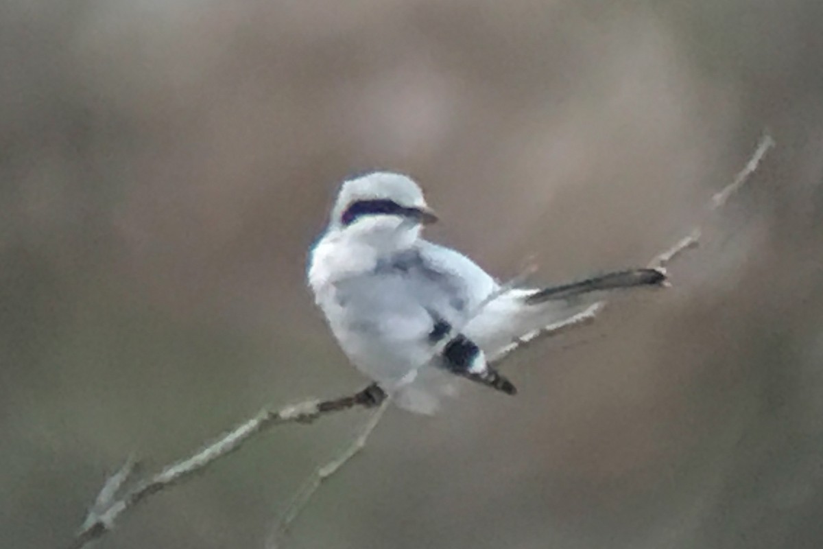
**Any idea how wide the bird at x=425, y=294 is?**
0.08 m

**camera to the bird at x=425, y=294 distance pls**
0.67 m

